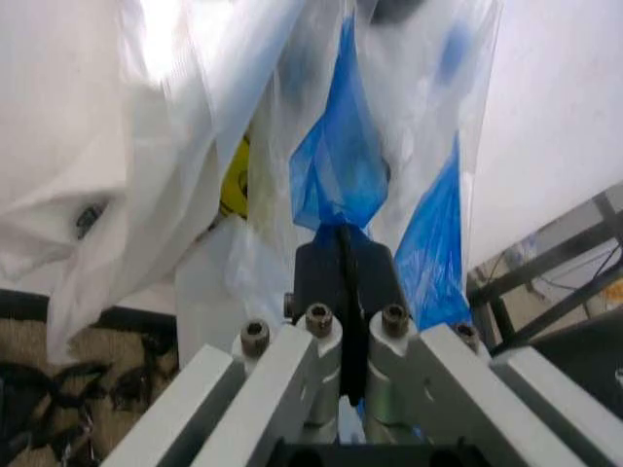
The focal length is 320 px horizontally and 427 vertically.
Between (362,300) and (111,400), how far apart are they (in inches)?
19.38

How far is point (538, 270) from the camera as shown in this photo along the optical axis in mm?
1019

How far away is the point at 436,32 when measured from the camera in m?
0.205

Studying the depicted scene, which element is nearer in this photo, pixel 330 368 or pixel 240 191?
pixel 330 368

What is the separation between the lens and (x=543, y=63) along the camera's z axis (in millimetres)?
288

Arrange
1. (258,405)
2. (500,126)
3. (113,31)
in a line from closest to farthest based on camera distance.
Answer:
(258,405) → (113,31) → (500,126)

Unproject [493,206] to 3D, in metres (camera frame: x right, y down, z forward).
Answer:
(0.265, -0.031, 0.452)

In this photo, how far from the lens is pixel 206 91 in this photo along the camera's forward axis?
12.5 cm

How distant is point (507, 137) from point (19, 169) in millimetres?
479

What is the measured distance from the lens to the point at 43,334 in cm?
42.9

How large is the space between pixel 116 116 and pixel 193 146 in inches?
6.38

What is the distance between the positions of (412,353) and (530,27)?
0.930 feet

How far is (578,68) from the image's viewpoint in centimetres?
30.1

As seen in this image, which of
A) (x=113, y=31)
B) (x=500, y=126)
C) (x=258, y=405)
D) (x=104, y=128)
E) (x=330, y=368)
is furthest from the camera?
(x=500, y=126)

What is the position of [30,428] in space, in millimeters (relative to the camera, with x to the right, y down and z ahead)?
(-342, 178, 389)

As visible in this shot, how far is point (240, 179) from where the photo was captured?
10.49 inches

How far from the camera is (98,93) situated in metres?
0.235

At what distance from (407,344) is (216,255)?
0.881 feet

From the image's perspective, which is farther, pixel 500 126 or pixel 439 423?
pixel 500 126

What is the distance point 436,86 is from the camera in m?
0.223

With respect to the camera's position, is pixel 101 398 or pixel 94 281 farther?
pixel 101 398

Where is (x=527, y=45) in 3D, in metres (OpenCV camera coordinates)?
(0.189, -0.124, 0.271)

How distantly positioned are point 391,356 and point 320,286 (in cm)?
3.0
